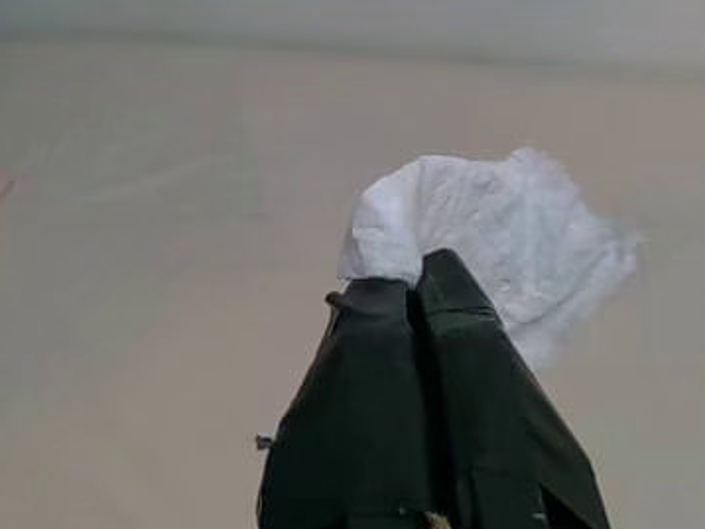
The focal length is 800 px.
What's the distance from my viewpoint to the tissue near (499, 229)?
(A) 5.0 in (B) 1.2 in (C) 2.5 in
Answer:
A
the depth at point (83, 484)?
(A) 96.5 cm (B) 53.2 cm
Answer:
B
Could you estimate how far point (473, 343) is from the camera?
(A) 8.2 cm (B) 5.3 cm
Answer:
A
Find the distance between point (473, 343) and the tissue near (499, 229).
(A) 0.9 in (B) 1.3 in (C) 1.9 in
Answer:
C
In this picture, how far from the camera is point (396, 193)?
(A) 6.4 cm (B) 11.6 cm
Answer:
B
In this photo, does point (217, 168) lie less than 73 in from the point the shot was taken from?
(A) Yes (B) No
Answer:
A
